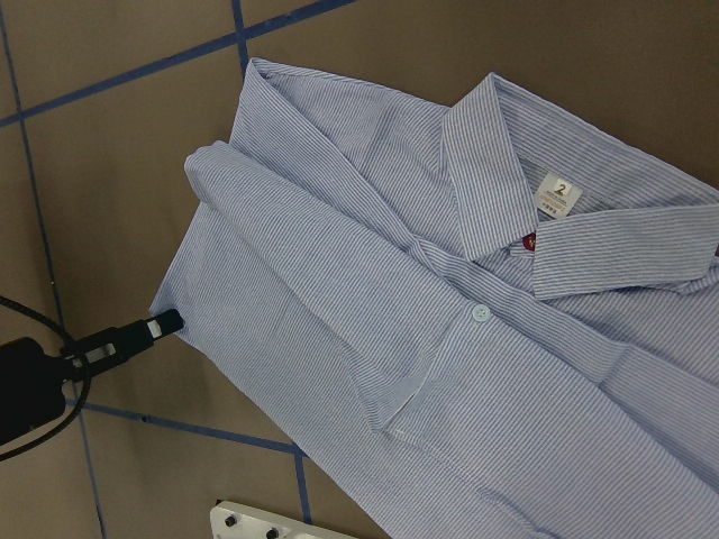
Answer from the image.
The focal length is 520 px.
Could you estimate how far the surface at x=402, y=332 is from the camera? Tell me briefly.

41.7 cm, roughly.

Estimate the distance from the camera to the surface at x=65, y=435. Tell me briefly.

The surface at x=65, y=435 sits about 72.9 cm away.

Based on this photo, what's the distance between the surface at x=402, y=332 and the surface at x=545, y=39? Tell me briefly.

Around 23.1 cm.

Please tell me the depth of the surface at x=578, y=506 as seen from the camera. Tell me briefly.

About 35.6 cm from the camera.

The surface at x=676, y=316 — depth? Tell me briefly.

I'd estimate 32.2 cm.

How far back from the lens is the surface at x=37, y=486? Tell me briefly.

Roughly 80.1 cm.

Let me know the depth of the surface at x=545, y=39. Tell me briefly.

Roughly 32.9 cm from the viewpoint.

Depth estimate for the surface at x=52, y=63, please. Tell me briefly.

Somewhere near 58.4 cm.

